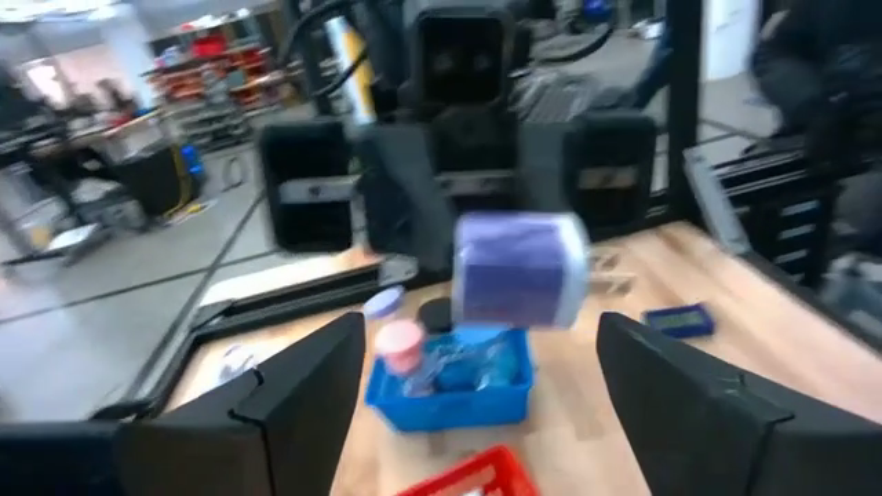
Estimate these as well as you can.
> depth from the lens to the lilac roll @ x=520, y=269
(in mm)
119 millimetres
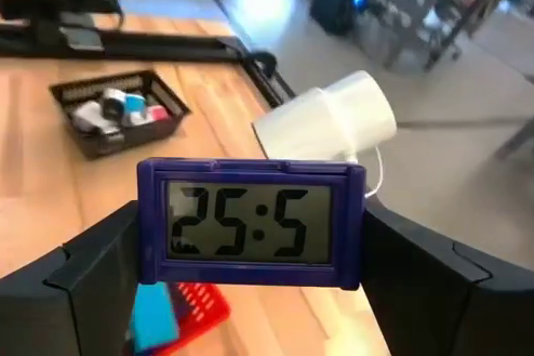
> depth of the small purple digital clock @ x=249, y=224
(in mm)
92 millimetres
